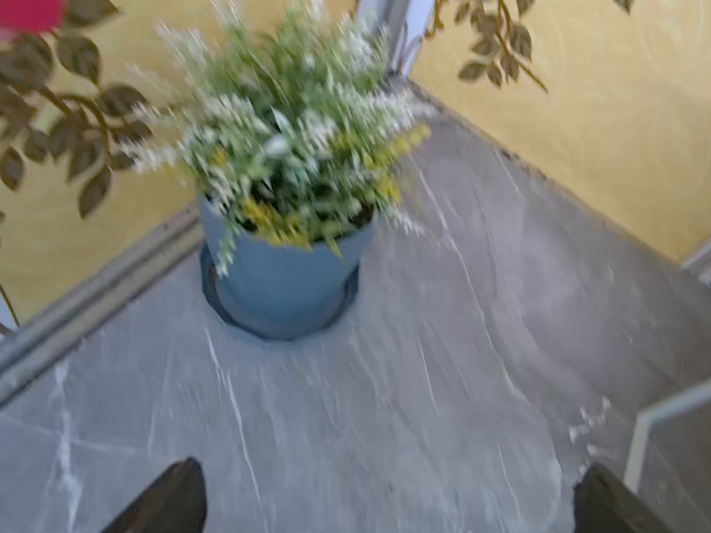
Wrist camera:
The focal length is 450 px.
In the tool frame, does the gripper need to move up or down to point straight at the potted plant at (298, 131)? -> Move up.
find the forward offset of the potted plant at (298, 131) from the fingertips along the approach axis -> Approx. 17.5 centimeters.
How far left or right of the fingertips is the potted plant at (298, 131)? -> Around 4.3 centimeters to the left.
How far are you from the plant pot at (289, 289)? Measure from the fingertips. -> Around 22.3 centimeters to the plant pot at (289, 289).
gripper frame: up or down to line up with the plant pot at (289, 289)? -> It's down.
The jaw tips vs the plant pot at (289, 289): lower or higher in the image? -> The jaw tips are lower in the image.
